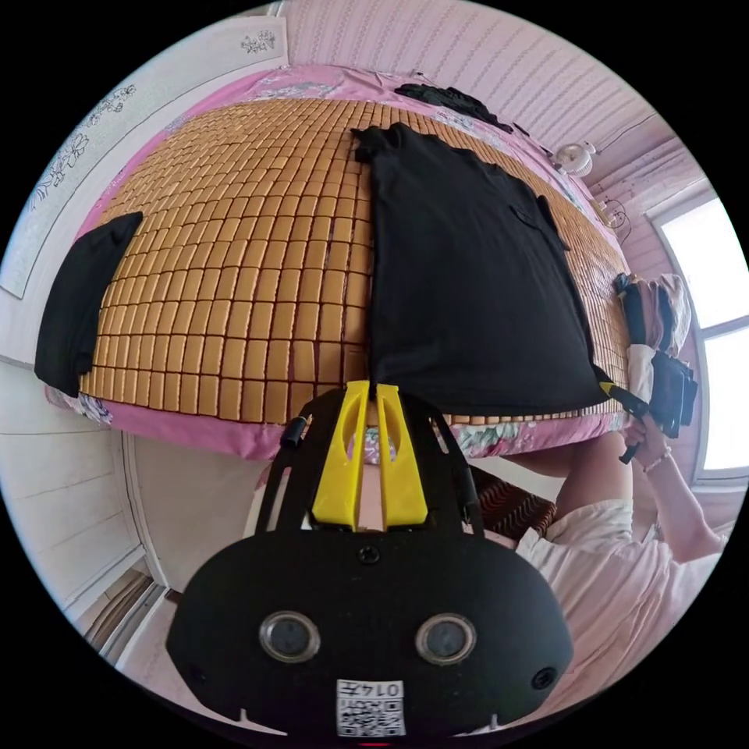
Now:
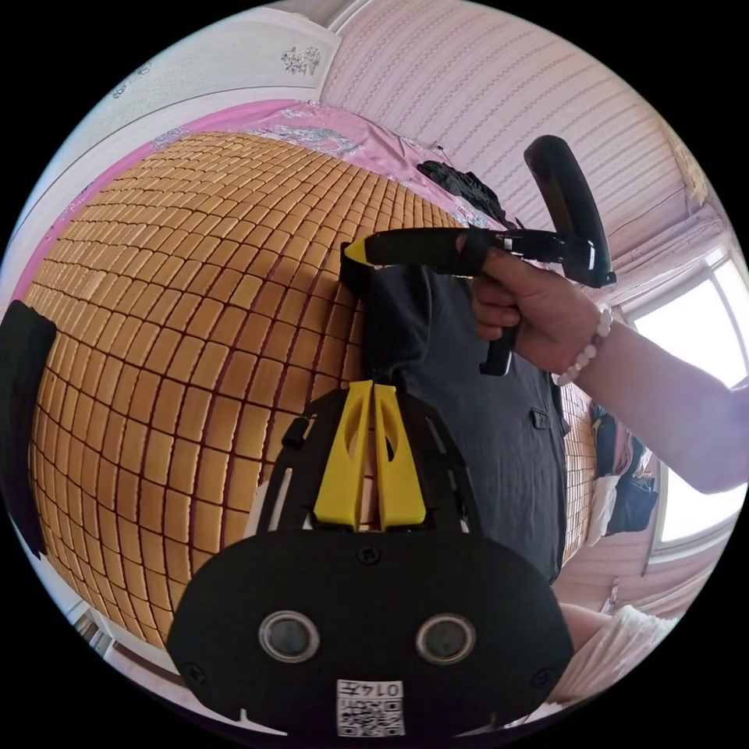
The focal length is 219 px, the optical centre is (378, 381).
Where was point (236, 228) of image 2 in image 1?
[263, 144]
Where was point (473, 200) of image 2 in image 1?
[457, 107]
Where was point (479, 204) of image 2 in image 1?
[463, 109]
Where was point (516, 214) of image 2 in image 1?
[515, 121]
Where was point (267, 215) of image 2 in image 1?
[281, 135]
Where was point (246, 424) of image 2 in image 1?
[286, 205]
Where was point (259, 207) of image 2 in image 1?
[275, 133]
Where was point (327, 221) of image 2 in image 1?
[322, 130]
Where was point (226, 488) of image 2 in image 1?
[271, 232]
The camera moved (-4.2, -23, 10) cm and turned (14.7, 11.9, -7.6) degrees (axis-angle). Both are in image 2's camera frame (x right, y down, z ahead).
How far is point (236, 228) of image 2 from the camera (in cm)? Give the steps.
Match in image 1: (263, 144)
Lens distortion: too large to triangulate
Depth ≈ 19.5 cm
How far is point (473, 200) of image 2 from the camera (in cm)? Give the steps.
Match in image 1: (457, 107)
Lens distortion: too large to triangulate
Depth ≈ 69.9 cm
